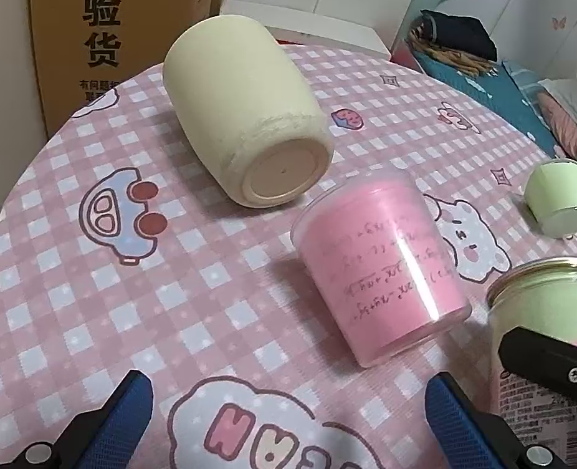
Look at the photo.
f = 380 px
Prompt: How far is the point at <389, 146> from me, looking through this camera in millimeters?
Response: 291 millimetres

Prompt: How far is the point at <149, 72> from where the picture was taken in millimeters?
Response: 290 millimetres

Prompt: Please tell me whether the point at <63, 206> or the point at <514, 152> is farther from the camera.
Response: The point at <514, 152>

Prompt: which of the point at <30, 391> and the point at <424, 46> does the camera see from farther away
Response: The point at <424, 46>

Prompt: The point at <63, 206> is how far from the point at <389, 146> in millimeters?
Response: 236 millimetres

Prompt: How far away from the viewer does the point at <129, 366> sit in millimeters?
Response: 144 millimetres

